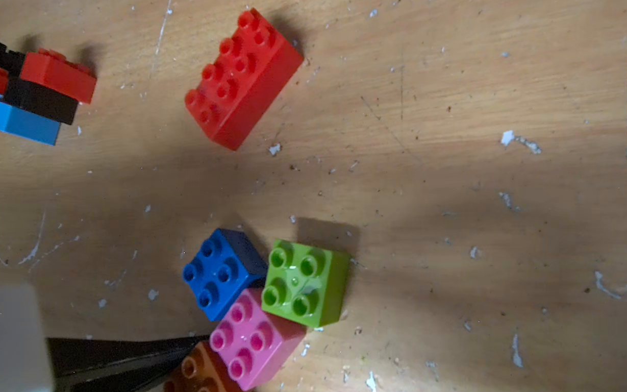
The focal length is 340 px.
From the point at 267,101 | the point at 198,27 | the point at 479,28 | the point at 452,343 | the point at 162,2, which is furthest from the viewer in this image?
the point at 162,2

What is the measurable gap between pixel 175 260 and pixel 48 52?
181 millimetres

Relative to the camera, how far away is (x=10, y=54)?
0.33m

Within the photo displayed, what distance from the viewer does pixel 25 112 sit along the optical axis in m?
0.29

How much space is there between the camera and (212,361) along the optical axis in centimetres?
16.5

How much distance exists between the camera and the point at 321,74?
191 mm

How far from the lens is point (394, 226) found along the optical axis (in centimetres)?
15.4

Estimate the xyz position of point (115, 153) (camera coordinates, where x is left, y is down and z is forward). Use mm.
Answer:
(139, -26, 267)

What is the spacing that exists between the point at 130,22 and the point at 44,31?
122 millimetres

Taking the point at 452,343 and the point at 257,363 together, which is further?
the point at 257,363

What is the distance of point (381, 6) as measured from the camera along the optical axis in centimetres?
18.0

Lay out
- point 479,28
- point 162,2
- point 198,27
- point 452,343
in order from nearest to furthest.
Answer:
point 452,343, point 479,28, point 198,27, point 162,2

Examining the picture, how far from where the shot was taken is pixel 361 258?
15.8cm

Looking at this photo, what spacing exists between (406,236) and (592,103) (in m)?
0.09

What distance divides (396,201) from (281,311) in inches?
2.73

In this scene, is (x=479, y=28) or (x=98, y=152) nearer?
(x=479, y=28)

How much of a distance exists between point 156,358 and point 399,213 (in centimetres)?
13.8

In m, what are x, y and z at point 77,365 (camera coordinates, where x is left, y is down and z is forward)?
(0.103, 0.071, 0.158)

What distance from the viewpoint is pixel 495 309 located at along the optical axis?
12.6cm

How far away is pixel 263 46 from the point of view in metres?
0.18

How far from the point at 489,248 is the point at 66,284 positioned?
0.29 meters

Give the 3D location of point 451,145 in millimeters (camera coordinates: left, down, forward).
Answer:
(-62, -21, 148)
